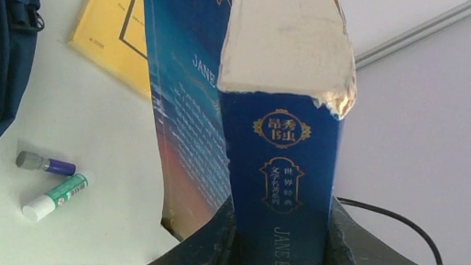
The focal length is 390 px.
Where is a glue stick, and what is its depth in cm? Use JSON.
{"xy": [42, 205], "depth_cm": 39.6}
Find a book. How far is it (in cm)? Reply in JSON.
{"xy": [107, 38], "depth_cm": 55.3}
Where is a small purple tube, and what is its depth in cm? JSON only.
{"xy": [31, 161], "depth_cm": 40.4}
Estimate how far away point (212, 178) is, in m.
0.175
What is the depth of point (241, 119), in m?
0.077
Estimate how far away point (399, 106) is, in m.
0.976
